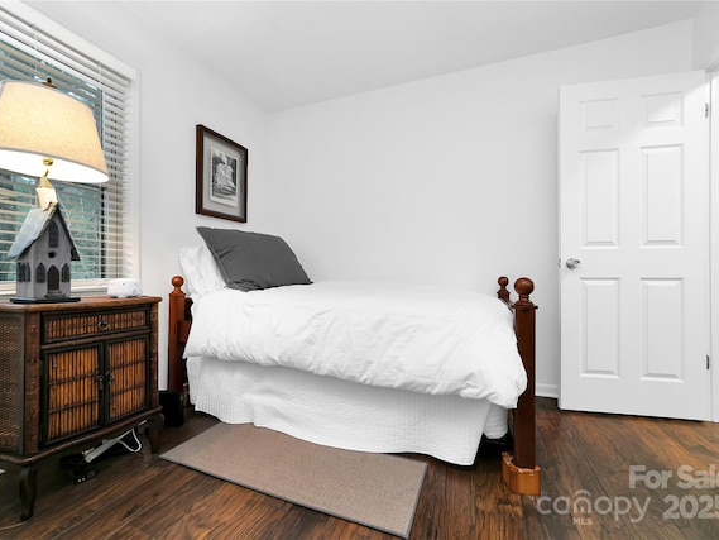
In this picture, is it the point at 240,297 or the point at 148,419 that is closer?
the point at 148,419

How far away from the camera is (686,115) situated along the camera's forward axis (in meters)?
2.18

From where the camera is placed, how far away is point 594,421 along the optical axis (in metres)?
2.13

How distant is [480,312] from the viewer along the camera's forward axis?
59.6 inches

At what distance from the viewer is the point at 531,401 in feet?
4.69

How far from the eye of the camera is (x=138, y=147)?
212 cm

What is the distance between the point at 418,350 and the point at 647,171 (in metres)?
1.94

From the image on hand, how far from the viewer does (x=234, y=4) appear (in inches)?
82.0

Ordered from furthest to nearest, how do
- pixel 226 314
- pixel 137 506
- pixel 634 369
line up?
pixel 634 369 > pixel 226 314 > pixel 137 506

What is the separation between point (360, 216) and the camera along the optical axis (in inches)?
124

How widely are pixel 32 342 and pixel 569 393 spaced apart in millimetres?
2721

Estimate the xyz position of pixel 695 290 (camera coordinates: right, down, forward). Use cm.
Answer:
(198, 12, 216)

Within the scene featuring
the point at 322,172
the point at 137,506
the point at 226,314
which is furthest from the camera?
the point at 322,172

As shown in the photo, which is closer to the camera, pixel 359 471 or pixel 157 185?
pixel 359 471

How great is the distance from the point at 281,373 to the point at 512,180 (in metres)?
2.12

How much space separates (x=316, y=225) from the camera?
3.31m

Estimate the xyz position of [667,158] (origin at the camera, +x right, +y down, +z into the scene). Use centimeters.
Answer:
(187, -68, 222)

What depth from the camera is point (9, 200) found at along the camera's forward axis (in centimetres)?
155

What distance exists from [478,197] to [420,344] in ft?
5.47

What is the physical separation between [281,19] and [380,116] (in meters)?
1.11

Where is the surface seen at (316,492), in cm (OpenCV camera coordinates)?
(-16, 83, 135)

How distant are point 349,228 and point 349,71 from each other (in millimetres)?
1239

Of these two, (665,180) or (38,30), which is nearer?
(38,30)
